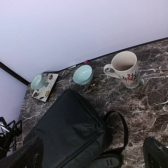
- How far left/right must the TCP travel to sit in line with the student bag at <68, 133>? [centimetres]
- 8.7 cm to the left or so.
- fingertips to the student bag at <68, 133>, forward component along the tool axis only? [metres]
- 0.215 m more.
